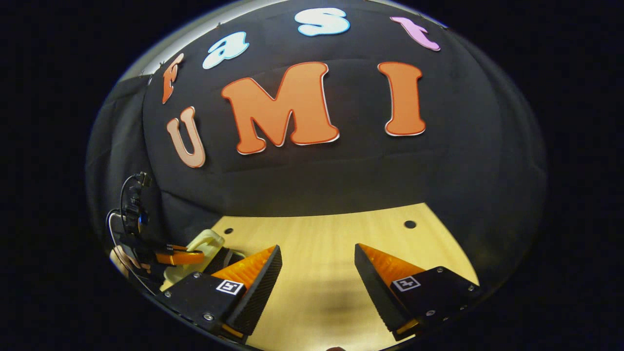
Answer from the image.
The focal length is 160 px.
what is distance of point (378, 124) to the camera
around 43 cm
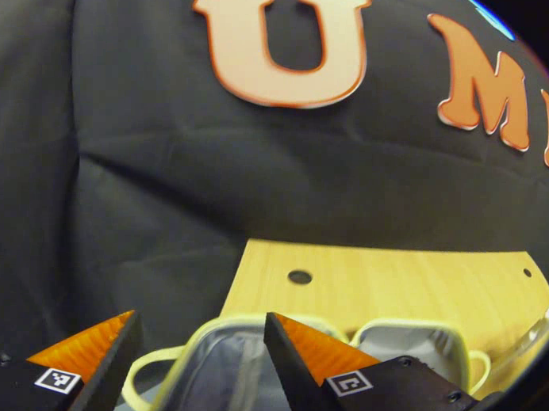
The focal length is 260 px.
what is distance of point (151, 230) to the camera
around 58 cm
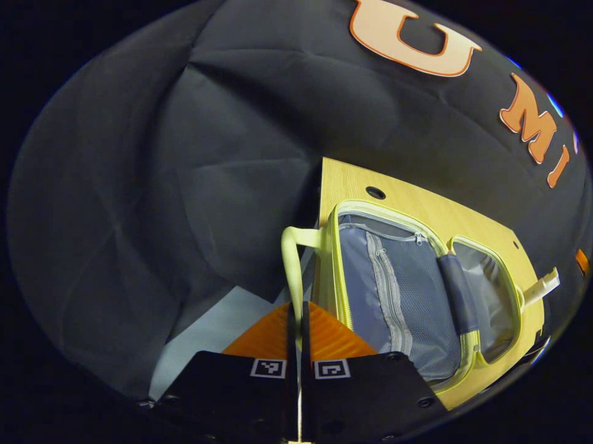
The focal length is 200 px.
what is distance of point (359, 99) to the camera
around 36 cm
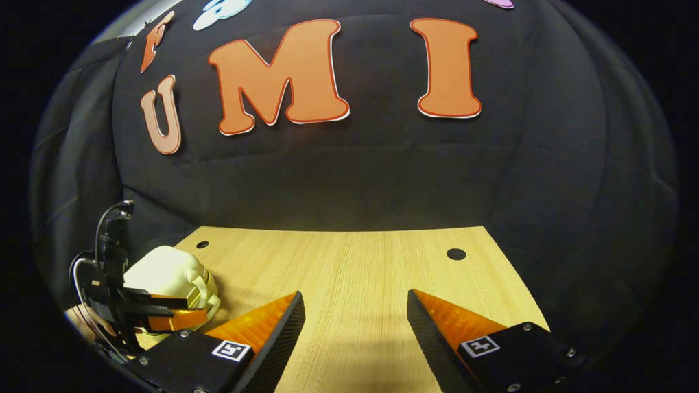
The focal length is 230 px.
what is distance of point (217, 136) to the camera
around 52 cm
